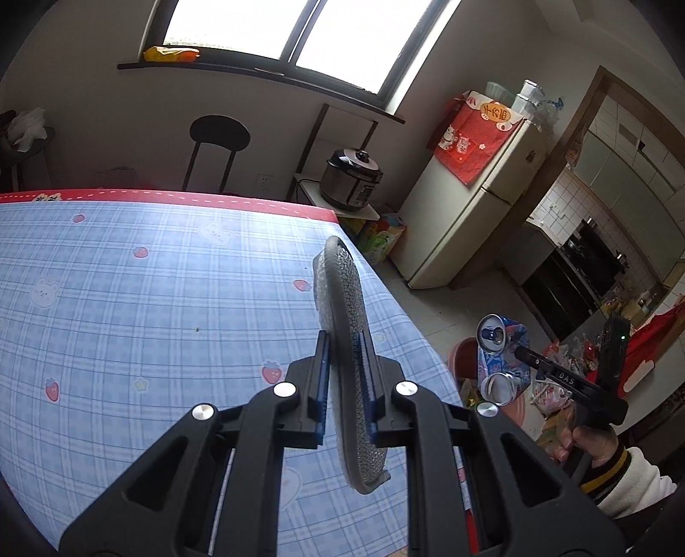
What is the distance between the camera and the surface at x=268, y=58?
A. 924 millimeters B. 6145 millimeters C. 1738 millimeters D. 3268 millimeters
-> A
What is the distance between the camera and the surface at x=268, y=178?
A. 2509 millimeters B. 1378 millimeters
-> B
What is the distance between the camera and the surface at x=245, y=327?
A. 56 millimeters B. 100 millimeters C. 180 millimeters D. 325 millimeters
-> D
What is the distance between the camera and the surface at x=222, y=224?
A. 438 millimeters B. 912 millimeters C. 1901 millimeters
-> A
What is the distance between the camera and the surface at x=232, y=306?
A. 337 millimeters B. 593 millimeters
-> A
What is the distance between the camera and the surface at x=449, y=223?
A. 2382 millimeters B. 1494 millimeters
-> B
